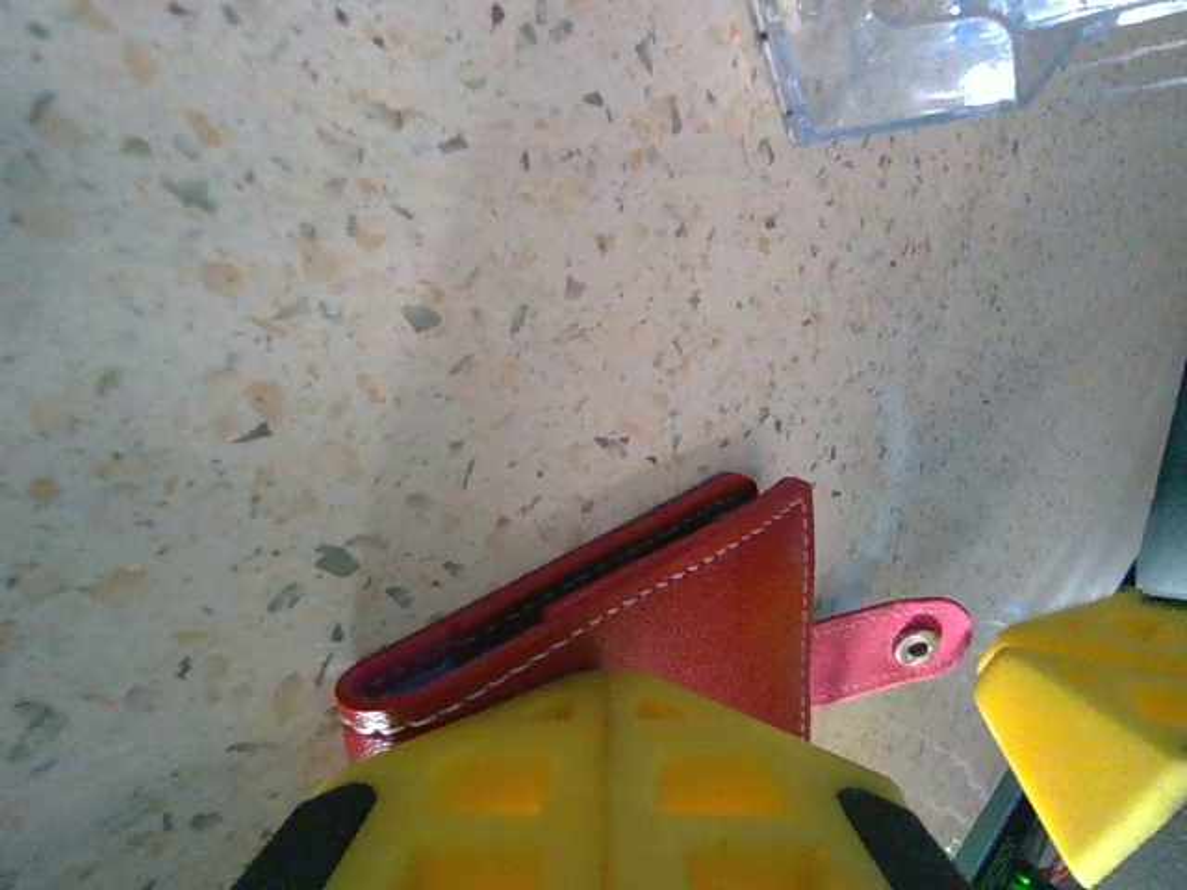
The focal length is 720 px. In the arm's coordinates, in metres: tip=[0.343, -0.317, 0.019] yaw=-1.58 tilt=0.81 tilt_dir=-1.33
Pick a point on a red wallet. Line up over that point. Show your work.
Red wallet: pixel (690, 594)
Where the gripper would land: (547, 674)
Gap right in the picture ≈ 0.017 m
Gap up in the picture ≈ 0.010 m
Picture right, in the arm's axes = (cos(yaw), sin(yaw)) = (cos(-1.58), sin(-1.58)) = (-0.009, -1.000)
Picture up, in the arm's axes = (-sin(yaw), cos(yaw)) = (1.000, -0.009)
Move = gap right · picture right + gap up · picture up = 0.017 · (-0.009, -1.000) + 0.010 · (1.000, -0.009) = (0.010, -0.017) m
Goal = tip + move = (0.343, -0.317) + (0.010, -0.017) = (0.353, -0.334) m
Length of the move = √(0.010² + (-0.017)²) = 0.01972 m
Already lined up (within 0.02 m)? 0.01972 < 0.02, so yes
